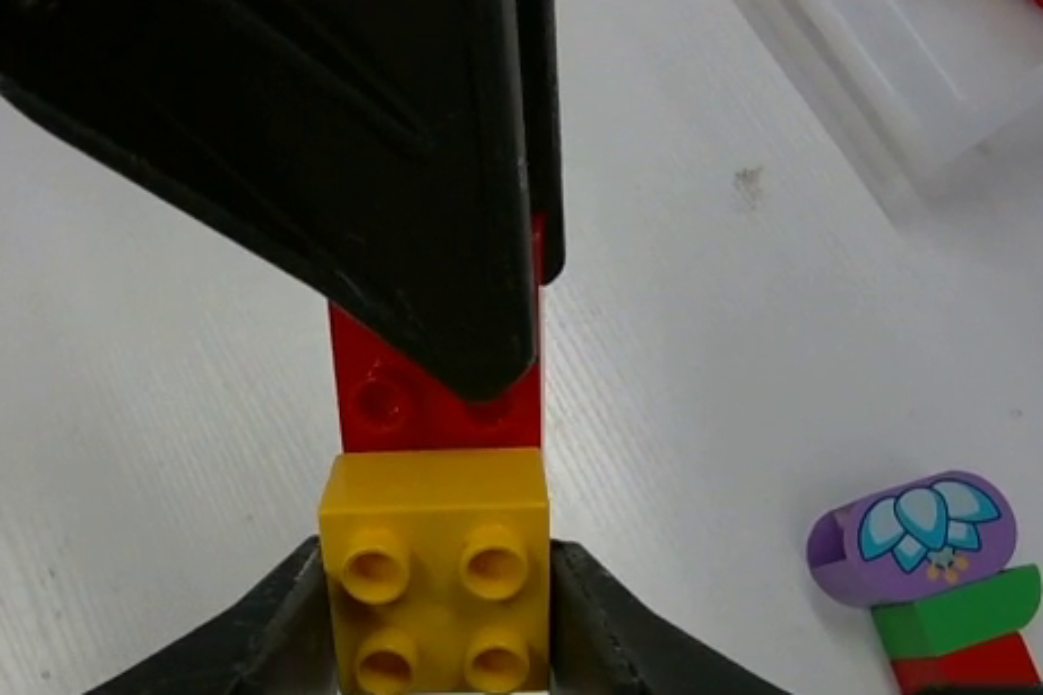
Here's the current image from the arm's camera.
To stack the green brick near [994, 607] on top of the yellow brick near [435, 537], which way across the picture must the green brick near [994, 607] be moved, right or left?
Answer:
left
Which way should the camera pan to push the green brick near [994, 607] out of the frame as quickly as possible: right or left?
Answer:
left
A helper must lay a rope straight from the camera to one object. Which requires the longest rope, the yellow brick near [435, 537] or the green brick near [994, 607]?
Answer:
the green brick
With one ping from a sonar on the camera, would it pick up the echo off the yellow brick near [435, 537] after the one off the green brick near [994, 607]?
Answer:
no
